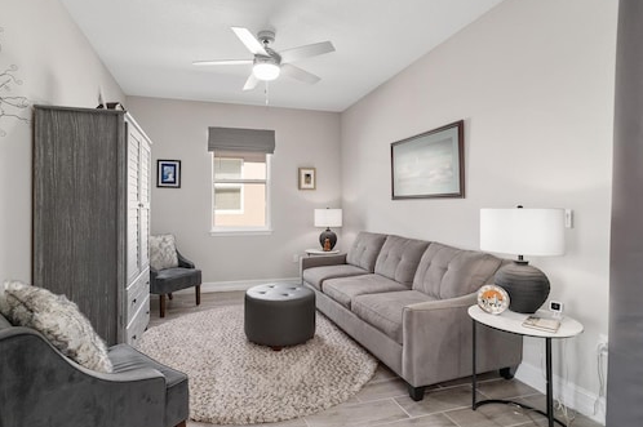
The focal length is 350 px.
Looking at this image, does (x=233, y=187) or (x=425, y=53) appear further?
(x=233, y=187)

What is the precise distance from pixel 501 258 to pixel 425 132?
1.48 m

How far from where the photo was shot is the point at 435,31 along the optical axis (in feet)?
10.4

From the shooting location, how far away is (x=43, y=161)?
1963mm

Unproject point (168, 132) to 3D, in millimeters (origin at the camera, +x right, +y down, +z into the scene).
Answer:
(-2157, -1137, 4645)

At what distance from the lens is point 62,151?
6.60 feet

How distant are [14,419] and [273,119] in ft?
15.3

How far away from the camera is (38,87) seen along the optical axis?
2059mm

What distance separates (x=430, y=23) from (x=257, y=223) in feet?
11.2

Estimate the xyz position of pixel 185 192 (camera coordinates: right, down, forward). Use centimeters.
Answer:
(-195, -29, 474)

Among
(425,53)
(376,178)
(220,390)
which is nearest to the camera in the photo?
(220,390)

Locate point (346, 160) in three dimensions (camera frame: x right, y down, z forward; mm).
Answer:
(353, -817, 5432)

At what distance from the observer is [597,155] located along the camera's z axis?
2.19 m

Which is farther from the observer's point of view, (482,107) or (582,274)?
(482,107)

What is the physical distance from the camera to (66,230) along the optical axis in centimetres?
201

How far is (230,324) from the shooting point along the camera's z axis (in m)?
3.48

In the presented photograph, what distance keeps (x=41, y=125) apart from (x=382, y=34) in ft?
9.07

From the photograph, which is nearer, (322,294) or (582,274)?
(582,274)

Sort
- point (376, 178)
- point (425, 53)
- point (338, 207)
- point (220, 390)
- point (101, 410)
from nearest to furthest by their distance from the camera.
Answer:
point (101, 410), point (220, 390), point (425, 53), point (376, 178), point (338, 207)

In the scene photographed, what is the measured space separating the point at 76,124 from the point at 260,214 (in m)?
3.30

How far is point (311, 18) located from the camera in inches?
111

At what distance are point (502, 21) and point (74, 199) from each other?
3302 millimetres

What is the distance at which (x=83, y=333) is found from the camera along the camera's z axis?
4.32ft
